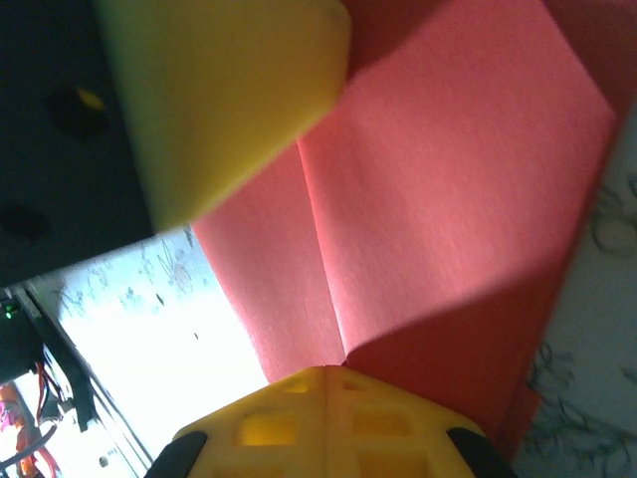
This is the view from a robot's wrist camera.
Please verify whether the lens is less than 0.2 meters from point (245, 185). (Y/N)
Y.

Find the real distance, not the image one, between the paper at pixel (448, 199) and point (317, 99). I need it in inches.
1.0 inches.

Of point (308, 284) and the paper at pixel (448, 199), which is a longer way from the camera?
Point (308, 284).

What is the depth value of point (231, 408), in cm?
7.1 centimeters.

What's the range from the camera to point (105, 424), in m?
0.280 meters.

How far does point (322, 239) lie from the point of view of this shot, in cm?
8.2 centimeters.

